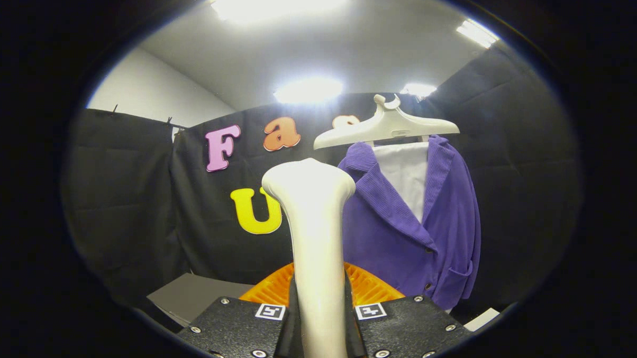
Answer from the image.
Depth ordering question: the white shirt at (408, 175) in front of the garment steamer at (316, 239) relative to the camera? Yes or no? no
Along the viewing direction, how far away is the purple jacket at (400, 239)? approximately 28.4 cm
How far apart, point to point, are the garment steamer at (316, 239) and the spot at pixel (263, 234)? approximately 82.8 cm
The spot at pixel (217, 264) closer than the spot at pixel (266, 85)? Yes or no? yes
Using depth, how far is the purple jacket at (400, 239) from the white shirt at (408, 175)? approximately 14.7 cm
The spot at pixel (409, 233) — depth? approximately 26.1 cm
